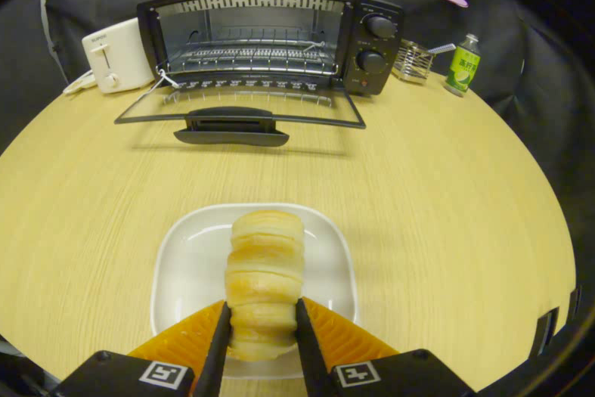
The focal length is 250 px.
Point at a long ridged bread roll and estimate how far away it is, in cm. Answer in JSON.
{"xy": [264, 272], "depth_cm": 12.8}
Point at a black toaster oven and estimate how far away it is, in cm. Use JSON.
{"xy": [270, 38], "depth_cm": 36.5}
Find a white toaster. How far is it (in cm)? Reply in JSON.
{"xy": [117, 55], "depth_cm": 25.1}
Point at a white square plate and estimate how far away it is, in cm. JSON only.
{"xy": [186, 264], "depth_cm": 17.1}
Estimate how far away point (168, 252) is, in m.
0.171
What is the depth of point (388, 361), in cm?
6.4
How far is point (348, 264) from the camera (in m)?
0.164
